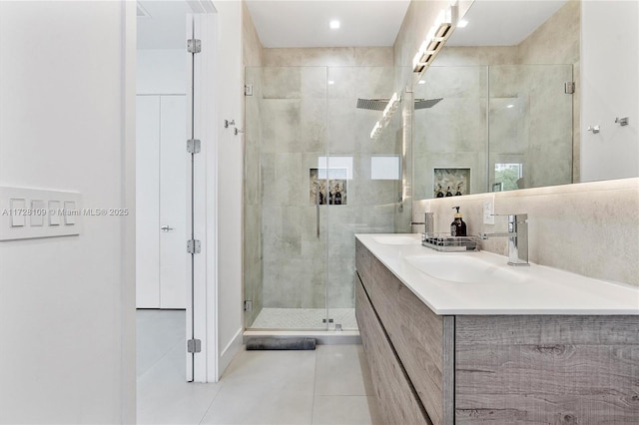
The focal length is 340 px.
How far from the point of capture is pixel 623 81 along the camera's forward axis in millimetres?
915

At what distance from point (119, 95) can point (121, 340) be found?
0.81m

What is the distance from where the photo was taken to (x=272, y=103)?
10.6 feet

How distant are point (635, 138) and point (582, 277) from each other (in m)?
0.43

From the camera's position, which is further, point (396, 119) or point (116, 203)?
point (396, 119)

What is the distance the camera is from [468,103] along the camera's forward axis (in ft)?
6.13

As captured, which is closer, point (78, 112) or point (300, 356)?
point (78, 112)

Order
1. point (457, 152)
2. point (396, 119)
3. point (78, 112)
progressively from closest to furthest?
point (78, 112)
point (457, 152)
point (396, 119)

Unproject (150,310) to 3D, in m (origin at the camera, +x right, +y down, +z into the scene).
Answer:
(-1.83, 1.06, 3.72)

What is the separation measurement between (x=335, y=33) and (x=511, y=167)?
256 centimetres

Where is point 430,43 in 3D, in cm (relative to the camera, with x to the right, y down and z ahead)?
(75, -114, 232)

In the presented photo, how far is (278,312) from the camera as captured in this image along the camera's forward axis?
10.4ft

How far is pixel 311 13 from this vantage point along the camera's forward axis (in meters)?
3.07

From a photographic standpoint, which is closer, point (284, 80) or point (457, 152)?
point (457, 152)

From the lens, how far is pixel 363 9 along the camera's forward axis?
3.00 meters

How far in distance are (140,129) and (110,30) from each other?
117 inches

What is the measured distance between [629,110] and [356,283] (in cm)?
196

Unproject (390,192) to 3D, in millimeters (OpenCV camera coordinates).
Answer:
(662, -190, 3189)

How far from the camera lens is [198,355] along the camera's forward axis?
2184 millimetres

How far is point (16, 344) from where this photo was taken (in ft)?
2.51

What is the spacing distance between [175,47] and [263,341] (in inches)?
125

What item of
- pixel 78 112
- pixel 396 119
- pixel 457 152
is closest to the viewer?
pixel 78 112

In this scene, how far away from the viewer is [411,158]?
9.45ft
